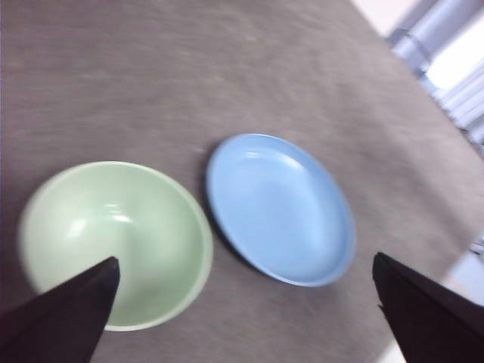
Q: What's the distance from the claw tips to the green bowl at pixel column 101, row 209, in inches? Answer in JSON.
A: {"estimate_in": 9.1}
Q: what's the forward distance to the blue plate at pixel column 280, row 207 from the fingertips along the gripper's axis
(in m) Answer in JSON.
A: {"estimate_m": 0.286}
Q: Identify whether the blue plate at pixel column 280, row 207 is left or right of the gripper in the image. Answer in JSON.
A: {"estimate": "right"}
